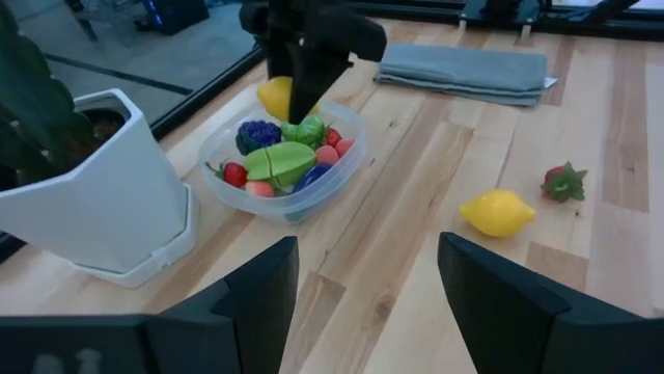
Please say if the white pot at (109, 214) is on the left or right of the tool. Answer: left
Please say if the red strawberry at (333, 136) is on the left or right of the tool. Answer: left
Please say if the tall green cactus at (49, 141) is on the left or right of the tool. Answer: left
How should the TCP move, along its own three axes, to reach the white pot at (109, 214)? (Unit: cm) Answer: left by 19.1 centimeters, down by 5.4 centimeters, forward by 14.7 centimeters
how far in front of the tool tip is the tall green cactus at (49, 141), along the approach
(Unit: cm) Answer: 14.7 centimeters
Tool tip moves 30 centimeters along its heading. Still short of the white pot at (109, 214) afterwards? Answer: no
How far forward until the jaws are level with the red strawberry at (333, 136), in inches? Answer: 11.7 inches
